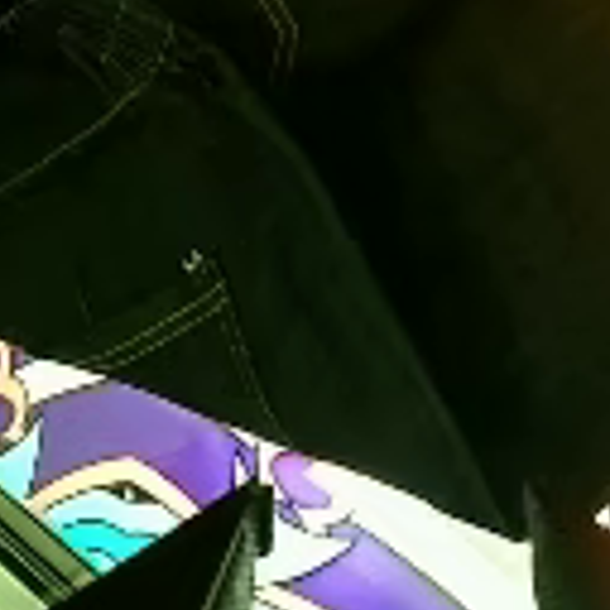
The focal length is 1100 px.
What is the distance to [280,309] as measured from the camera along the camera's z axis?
1.531 ft

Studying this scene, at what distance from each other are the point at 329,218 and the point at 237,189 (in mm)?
51

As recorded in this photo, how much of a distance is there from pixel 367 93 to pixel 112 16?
0.429ft

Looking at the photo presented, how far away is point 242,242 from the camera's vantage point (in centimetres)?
48.1

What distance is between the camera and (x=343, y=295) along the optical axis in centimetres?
44.7

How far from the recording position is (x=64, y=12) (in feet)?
1.739

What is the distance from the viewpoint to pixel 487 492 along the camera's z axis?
1.368 feet

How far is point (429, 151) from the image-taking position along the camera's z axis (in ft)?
1.513

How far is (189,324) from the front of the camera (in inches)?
19.59

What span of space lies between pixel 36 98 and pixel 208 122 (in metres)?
0.095

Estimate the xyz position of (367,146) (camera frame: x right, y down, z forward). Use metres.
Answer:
(0.027, -0.067, 0.477)

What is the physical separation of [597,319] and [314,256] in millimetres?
116

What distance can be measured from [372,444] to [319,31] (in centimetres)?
18.0

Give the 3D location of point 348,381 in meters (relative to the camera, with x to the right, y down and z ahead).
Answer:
(0.017, 0.031, 0.445)

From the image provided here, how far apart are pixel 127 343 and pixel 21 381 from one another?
7.9 cm

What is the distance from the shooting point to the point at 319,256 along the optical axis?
1.495ft

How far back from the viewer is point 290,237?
46.5 centimetres

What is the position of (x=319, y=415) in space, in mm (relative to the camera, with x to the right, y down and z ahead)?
(6, 46, 457)
